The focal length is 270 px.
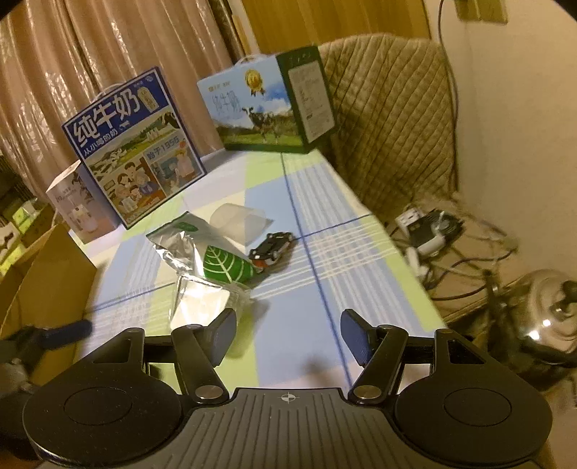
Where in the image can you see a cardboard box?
[47, 274]

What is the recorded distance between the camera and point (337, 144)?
645mm

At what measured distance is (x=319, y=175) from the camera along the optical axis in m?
0.431

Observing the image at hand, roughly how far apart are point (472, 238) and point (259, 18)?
0.794 metres

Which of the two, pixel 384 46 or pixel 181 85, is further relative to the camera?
pixel 181 85

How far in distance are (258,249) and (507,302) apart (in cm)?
42.5

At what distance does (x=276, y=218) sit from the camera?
0.379m

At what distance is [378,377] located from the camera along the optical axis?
62mm

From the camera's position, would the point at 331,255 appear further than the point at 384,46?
No

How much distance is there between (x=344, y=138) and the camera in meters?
0.635

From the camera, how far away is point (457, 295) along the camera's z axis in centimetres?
52.2

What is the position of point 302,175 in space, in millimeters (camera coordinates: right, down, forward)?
(25, -124, 445)

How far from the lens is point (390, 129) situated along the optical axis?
0.645 meters

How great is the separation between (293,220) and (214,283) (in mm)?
149

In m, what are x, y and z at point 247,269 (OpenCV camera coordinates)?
(-0.047, 0.023, 0.308)

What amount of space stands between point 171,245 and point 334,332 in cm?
24.3

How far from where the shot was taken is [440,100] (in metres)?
0.596

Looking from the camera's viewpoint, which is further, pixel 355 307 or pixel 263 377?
pixel 355 307
